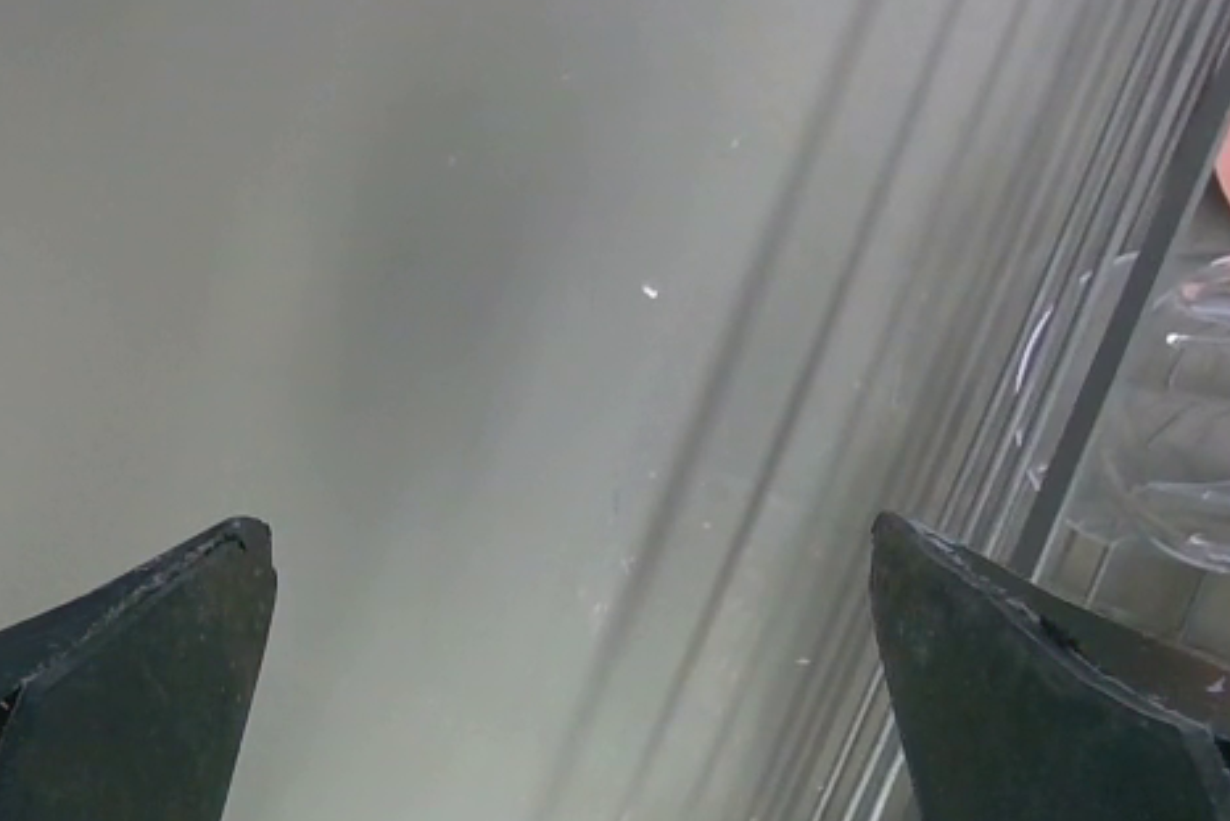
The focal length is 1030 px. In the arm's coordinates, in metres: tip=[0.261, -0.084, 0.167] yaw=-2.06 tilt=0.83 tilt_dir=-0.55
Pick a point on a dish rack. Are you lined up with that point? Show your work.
Dish rack: pixel (1146, 209)
Spot straight below the gripper: (537, 453)
Error right in the picture ≈ 0.179 m
Error up in the picture ≈ 0.070 m
Picture right, in the arm's axes = (cos(yaw), sin(yaw)) = (cos(-2.06), sin(-2.06)) = (-0.470, -0.883)
Picture up, in the arm's axes = (-sin(yaw), cos(yaw)) = (0.883, -0.470)
Move = error right × picture right + error up × picture up = 0.179 × (-0.470, -0.883) + 0.070 × (0.883, -0.470) = (-0.022, -0.191) m
New position = tip + move = (0.261, -0.084) + (-0.022, -0.191) = (0.239, -0.275) m
Length of the move = √((-0.022)² + (-0.191)²) = 0.192 m
Lined up (within 0.02 m)? 0.192 ≥ 0.02, so no
